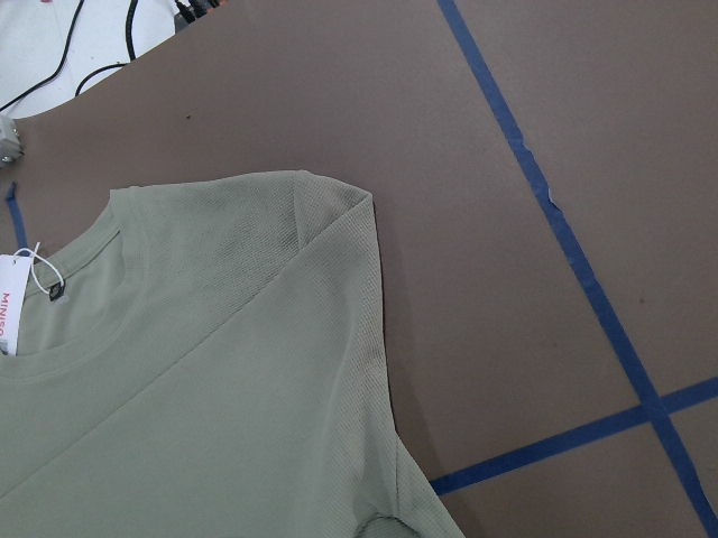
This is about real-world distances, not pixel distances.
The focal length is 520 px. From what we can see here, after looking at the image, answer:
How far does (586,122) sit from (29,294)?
44.8 centimetres

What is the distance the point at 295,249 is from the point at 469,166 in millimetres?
132

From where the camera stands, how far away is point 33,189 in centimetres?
45.3

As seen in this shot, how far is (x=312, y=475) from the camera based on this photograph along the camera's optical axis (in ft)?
1.077

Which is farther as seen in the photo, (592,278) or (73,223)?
(73,223)

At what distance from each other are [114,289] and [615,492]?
37.3 centimetres

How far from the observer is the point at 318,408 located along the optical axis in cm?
34.1

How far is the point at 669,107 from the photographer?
0.311 metres

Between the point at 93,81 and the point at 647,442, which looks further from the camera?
the point at 93,81

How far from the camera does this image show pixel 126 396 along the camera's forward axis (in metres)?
0.389

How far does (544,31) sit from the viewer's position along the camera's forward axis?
34.2 centimetres

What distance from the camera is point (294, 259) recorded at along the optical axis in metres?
0.360

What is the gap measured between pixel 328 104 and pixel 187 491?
29.2 cm

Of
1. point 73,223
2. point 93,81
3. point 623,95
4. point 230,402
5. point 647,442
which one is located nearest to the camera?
point 647,442

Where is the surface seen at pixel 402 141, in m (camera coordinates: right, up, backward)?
(0.029, 0.087, -0.359)

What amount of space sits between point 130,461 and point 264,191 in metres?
0.220

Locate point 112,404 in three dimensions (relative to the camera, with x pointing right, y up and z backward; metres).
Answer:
(-0.187, -0.103, -0.391)

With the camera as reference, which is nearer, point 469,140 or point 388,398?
point 388,398

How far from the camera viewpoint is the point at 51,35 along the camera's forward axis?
0.630 meters

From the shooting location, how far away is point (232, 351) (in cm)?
36.8

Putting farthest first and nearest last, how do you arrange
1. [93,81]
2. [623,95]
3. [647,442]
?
[93,81], [623,95], [647,442]

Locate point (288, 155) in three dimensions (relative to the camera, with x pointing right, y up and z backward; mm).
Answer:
(-53, 83, -385)

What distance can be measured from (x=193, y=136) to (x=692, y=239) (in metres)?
0.354
